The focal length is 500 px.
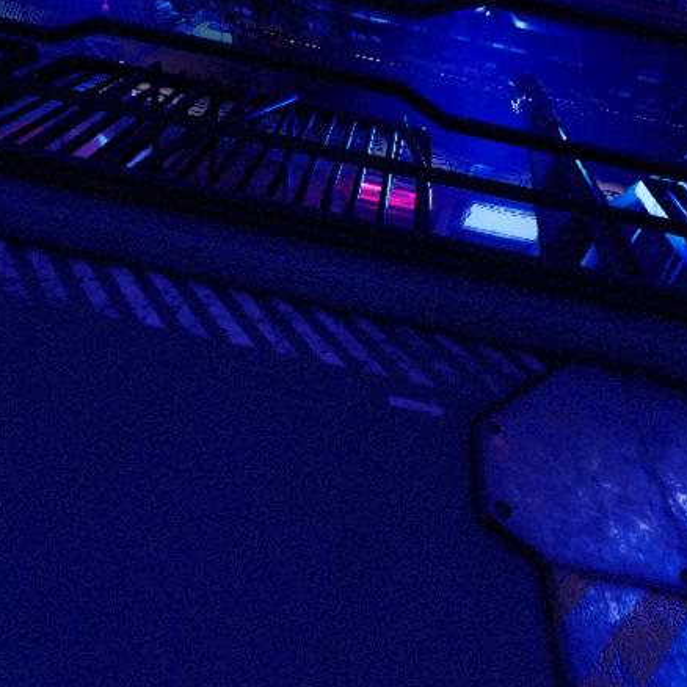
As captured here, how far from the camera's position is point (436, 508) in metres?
1.36

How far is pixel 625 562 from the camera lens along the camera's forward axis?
1309 millimetres

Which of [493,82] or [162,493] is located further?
[493,82]

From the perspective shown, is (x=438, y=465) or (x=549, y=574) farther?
(x=438, y=465)

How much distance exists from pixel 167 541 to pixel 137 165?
2.02 m

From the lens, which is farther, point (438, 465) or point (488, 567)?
point (438, 465)

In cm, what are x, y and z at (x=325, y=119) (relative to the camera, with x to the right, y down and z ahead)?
(-14, -180, 383)

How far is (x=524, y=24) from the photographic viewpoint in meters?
8.96

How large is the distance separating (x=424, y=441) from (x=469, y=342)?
0.49m

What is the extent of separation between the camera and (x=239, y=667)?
1.06 metres

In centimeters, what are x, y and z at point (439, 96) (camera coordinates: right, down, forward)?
(491, -1260, 2413)

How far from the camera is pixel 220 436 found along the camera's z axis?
4.57 ft

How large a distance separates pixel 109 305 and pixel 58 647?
97cm

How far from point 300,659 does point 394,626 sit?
209 mm

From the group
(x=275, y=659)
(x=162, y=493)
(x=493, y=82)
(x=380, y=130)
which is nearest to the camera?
(x=275, y=659)

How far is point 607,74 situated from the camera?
12.4 metres

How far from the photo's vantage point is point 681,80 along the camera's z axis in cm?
1161

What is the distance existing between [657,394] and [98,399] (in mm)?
1789

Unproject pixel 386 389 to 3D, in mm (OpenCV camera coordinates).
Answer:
(137, 135, 1606)

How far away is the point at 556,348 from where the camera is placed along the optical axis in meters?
1.83

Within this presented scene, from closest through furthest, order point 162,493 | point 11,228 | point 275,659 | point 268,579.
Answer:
point 275,659
point 268,579
point 162,493
point 11,228

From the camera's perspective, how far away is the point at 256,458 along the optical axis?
1367mm

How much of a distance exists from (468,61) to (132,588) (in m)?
15.1
